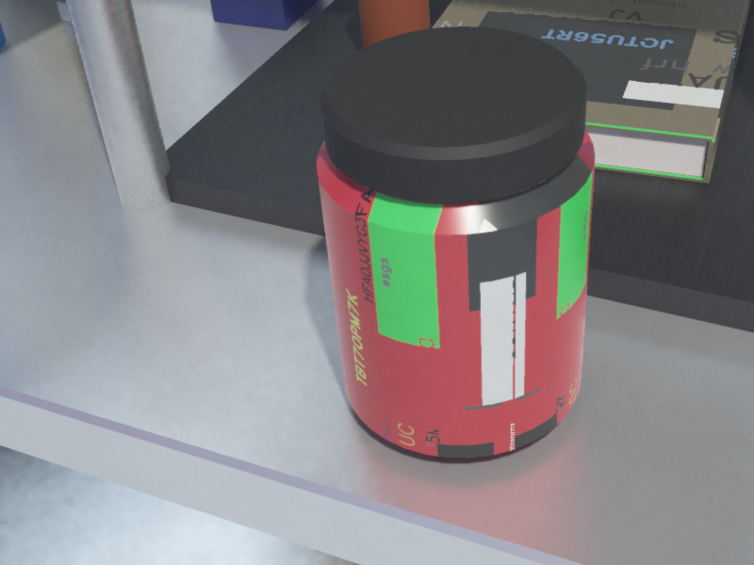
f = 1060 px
the surface at [522, 40] depth from viewpoint: 27 cm.
Distance (the jar at [458, 235], the surface at [571, 359]): 6 cm.
front-most of the surface at [238, 501], the jar at [458, 235]: The jar at [458, 235].
true distance the surface at [522, 40] to the surface at [379, 214]: 6 cm.
true distance the surface at [647, 221] to the surface at [238, 501]: 16 cm.
the surface at [495, 331] depth from viewpoint: 26 cm.
depth at the surface at [379, 214]: 24 cm.
